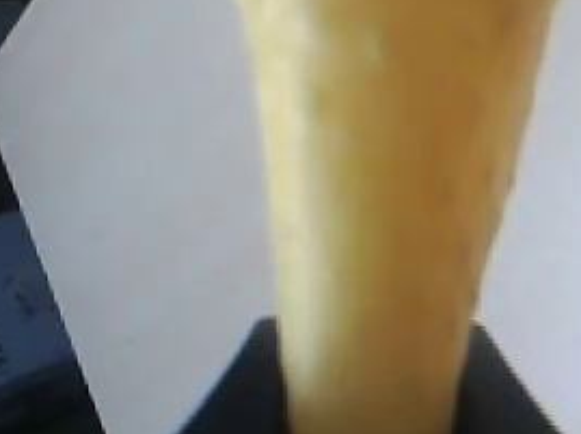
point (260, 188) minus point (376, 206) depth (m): 0.41
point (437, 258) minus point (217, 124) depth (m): -0.42
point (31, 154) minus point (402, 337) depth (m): 0.57
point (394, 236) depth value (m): 0.09
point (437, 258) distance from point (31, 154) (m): 0.60
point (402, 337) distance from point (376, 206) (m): 0.01
